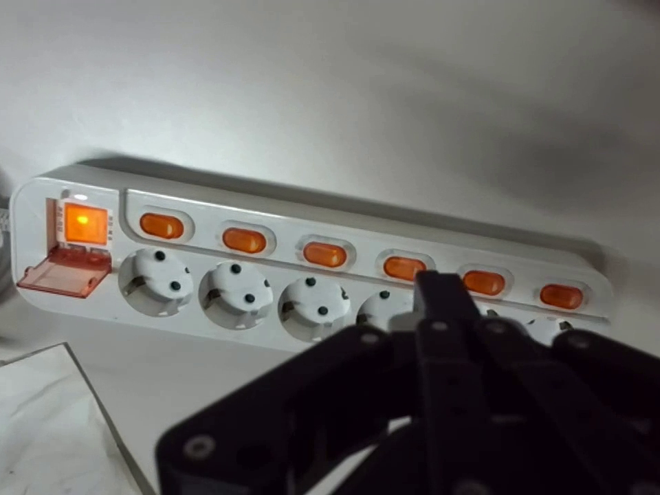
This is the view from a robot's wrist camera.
Prompt: Determine the physical width of the lit main switch. Use cm. No need to be exact.
Response: About 2 centimetres.

